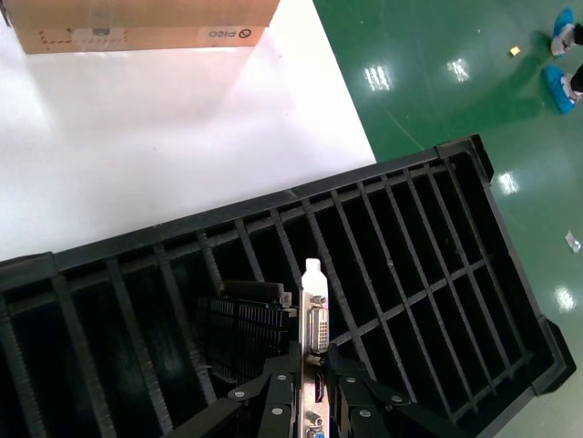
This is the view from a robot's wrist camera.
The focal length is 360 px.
- If I drew a straight line from the point at 129,13 to the point at 524,296, how long would it be?
[a] 1142mm
[b] 589mm
- [b]
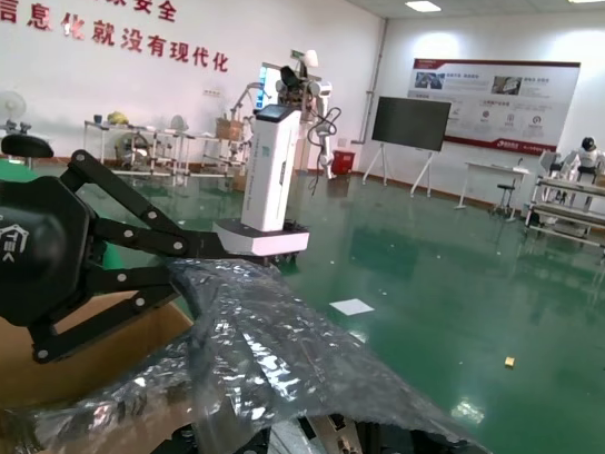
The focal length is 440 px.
- If I drew a straight line from the point at 348,307 to the point at 307,114, how long would it be?
[a] 2858mm
[b] 1453mm
- [b]
